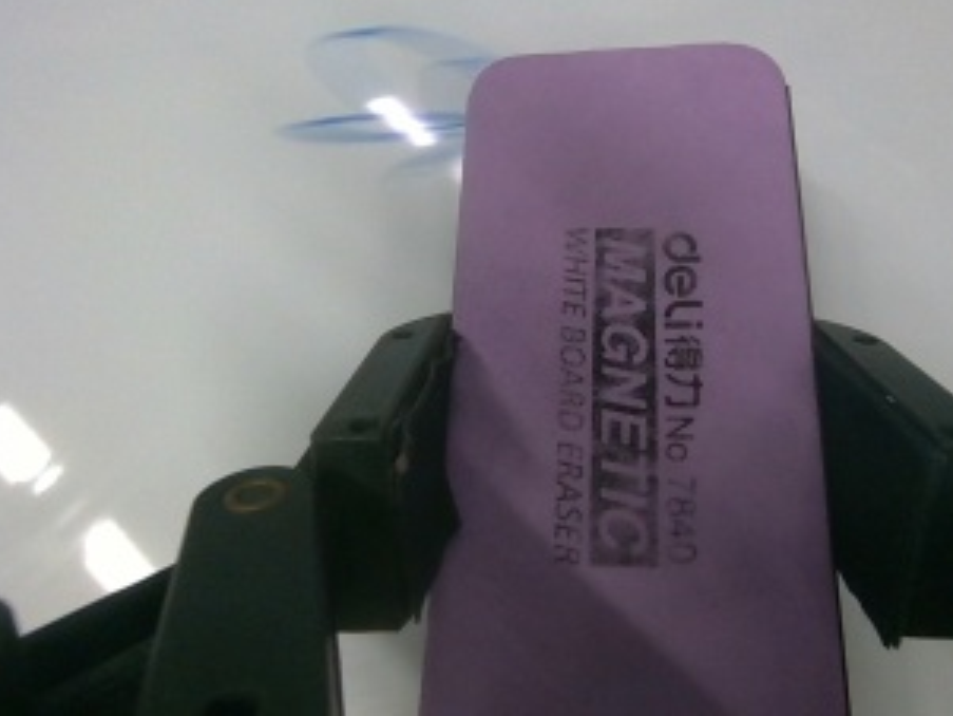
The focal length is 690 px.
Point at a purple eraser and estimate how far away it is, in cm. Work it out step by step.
Position in the image: (634, 597)
Edges: (454, 380), (812, 380)
Span in the image = 812 - 454 = 358 px
Physical span ≈ 4.3 cm
Depth = focal length × physical span / span in the image = 690 × 4.3 / 358 = 8.3 cm
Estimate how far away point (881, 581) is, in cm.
7.3
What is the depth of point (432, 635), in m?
0.080
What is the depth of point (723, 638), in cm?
7.5
